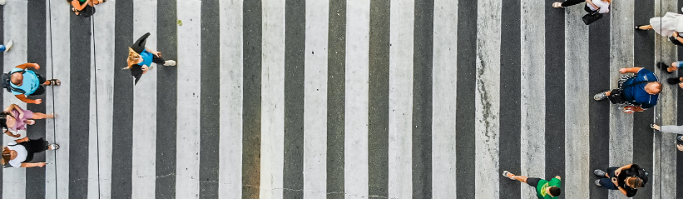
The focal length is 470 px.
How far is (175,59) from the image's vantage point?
765cm

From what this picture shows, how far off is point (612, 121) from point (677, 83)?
45.0 inches

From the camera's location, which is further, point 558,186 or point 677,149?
point 677,149

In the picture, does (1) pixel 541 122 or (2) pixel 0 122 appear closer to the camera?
(2) pixel 0 122

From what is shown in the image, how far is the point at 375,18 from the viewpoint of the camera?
7.94 m

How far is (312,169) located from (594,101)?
4.81m

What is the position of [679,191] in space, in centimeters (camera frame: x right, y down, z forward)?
(560, 154, 842)

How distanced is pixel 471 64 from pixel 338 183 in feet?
9.73

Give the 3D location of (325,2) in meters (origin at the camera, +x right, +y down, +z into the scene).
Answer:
(-0.28, -1.63, 7.89)

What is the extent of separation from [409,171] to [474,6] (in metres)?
2.95

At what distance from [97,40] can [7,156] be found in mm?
2239

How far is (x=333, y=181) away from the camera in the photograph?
7916 mm

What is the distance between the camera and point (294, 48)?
25.7ft

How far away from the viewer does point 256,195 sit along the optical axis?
7.83m

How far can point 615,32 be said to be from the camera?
829 centimetres

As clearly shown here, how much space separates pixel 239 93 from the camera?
25.4 ft

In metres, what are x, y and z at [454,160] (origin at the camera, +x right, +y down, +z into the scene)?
(1.86, 1.01, 8.08)

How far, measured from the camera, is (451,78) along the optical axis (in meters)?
8.03

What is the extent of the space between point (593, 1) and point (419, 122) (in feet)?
10.3

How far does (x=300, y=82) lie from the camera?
7835 millimetres

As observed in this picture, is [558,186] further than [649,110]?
No
